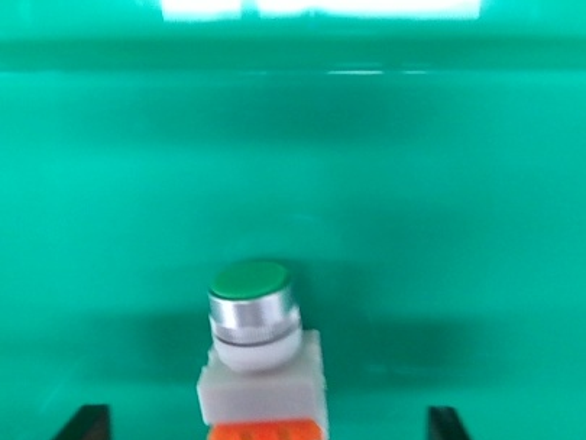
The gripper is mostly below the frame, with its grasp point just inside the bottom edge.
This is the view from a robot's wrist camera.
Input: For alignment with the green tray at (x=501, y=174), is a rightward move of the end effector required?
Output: Yep.
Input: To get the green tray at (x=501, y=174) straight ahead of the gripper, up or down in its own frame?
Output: Up.
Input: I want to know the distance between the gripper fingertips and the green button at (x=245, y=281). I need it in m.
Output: 0.042 m.
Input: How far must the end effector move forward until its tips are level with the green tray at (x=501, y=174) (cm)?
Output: 1.6 cm.
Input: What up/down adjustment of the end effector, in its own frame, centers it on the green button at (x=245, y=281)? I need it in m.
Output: 0.039 m up.
